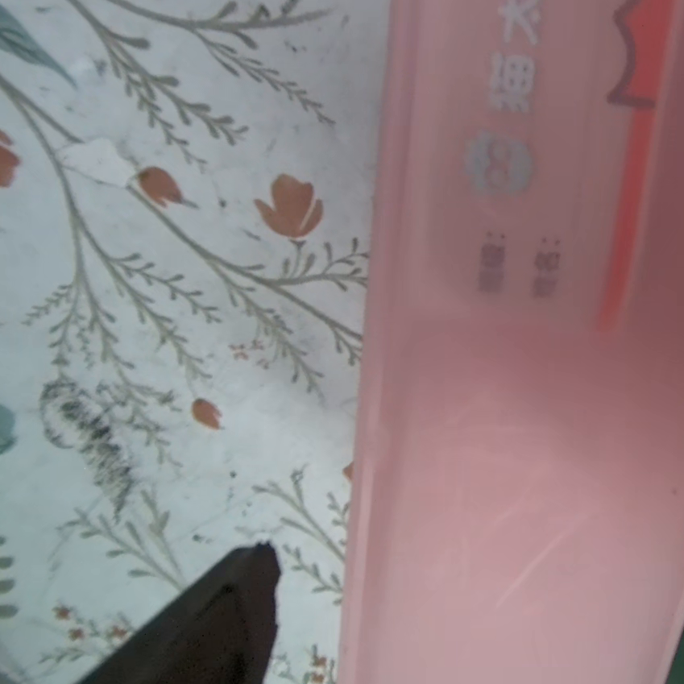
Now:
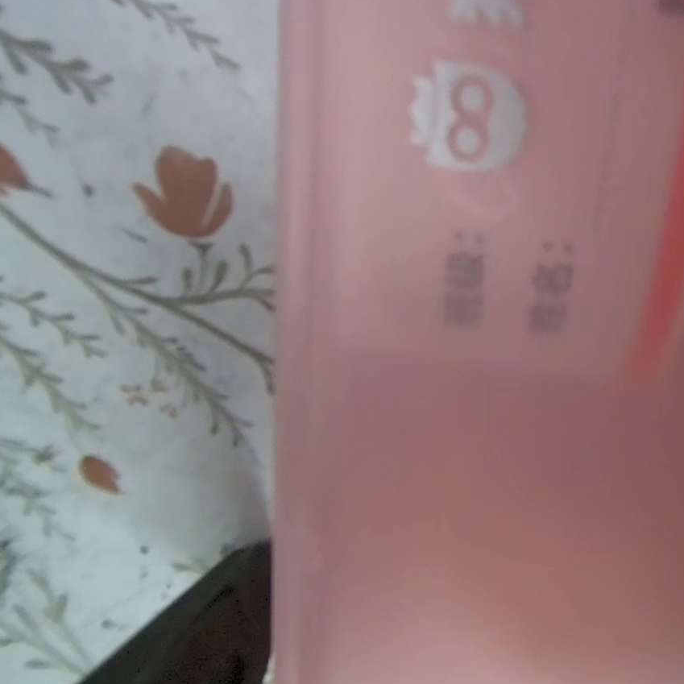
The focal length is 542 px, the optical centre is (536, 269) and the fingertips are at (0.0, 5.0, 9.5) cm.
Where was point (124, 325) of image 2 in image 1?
[237, 300]
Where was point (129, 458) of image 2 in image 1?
[229, 401]
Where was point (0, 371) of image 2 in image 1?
[143, 333]
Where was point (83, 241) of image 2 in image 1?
[215, 238]
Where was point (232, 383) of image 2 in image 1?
[311, 343]
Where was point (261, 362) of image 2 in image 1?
[333, 327]
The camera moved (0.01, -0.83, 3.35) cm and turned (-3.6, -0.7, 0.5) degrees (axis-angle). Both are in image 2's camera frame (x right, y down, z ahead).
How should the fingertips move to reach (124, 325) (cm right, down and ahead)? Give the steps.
Match in image 1: (237, 300)
Lens distortion: small
Corrected for the turn = (237, 300) rotated by (3.6, 0.7, -0.5) degrees = (246, 268)
Shift in x = 246 − 124 = 122 px
Pixels from centre = 246 − 536 = -290 px
Depth = (focal length × move right − pixels from centre × move ahead) / shift = (542 × 0.01 − (-290) × 3.35) / 122 = (5.42 − (-971.5)) / 122 = 976.92 / 122 = 8.0 cm
Right of the camera = (x − centre x) × depth / focal length = (124 − 536) × 8.0 / 542 = -6.1 cm
Down from the camera = (y − centre y) × depth / focal length = (325 − 269) × 8.0 / 542 = 0.8 cm
From the fingertips = (right, down, depth) − fingertips = (-6.1, 0.8, 8.0) − (0.0, 5.0, 9.5) = (-6.1, -4.2, -1.5) cm
Between the fingers? no
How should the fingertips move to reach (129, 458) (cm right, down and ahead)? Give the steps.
Match in image 1: (229, 401)
Lens distortion: small
Corrected for the turn = (229, 401) rotated by (3.6, 0.7, -0.5) degrees = (243, 367)
Shift in x = 243 − 129 = 114 px
Pixels from centre = 243 − 536 = -293 px
Depth = (focal length × move right − pixels from centre × move ahead) / shift = (542 × 0.01 − (-293) × 3.35) / 114 = (5.42 − (-981.55)) / 114 = 986.97 / 114 = 8.7 cm
Right of the camera ≈ -6.5 cm
Down from the camera ≈ 2.8 cm
From the fingertips = (right, down, depth) − fingertips = (-6.5, 2.8, 8.7) − (0.0, 5.0, 9.5) = (-6.5, -2.2, -0.8) cm
Between the fingers? no
